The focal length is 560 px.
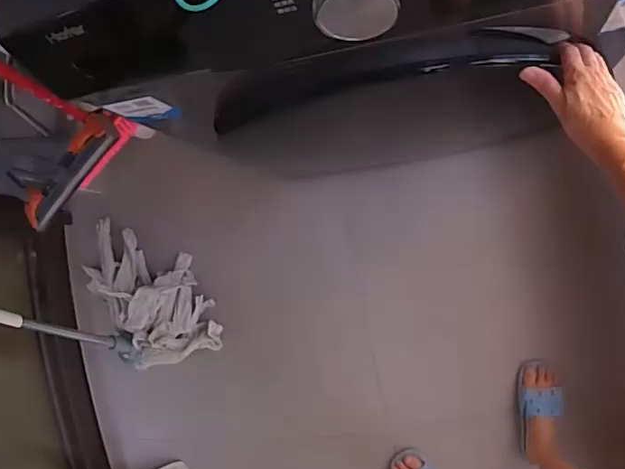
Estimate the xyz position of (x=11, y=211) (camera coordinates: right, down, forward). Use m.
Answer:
(-0.777, -0.021, 1.279)

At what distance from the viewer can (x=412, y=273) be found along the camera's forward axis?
1.08m

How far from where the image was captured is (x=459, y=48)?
471mm

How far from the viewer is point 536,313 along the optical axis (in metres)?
1.03

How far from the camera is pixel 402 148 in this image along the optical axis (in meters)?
1.02

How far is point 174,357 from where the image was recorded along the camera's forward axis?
1214 mm

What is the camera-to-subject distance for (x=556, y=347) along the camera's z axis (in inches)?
40.72

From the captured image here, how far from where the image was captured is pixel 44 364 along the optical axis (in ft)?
4.30

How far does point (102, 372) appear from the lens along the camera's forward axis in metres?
1.41

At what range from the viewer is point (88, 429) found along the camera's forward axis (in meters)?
1.35
